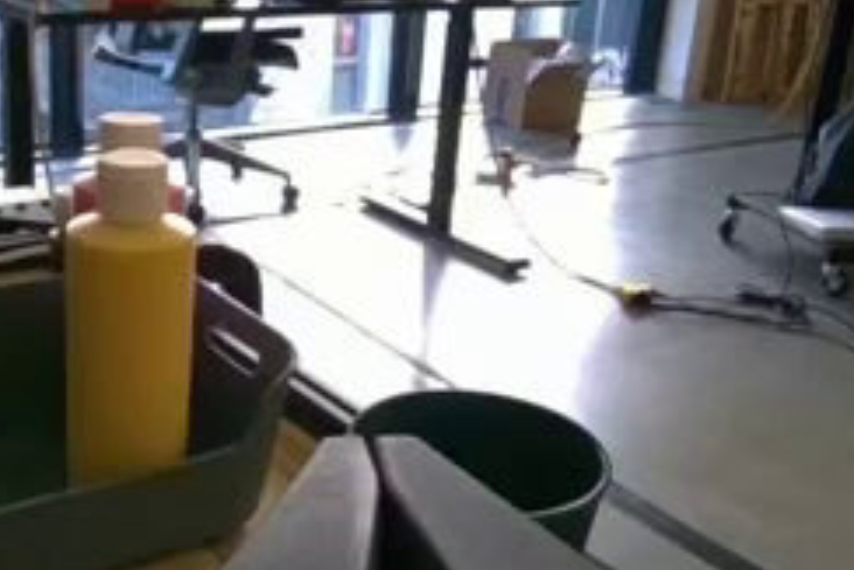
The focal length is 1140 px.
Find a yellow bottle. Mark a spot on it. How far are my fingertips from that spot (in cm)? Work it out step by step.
Where the fingertips would meet: at (392, 473), depth ≈ 10.9 cm
Yellow bottle: at (131, 243), depth ≈ 42.1 cm
Ahead = object depth − fingertip depth = 42.1 − 10.9 = 31.2 cm
Right of the fingertips ≈ -6.6 cm
Down from the fingertips ≈ -3.2 cm
Total distance = √(ahead² + right² + down²) = √(31.2² + (-6.6)² + (-3.2)²) = 32.1 cm
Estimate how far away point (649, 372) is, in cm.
270.1
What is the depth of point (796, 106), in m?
5.526
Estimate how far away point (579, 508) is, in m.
0.323
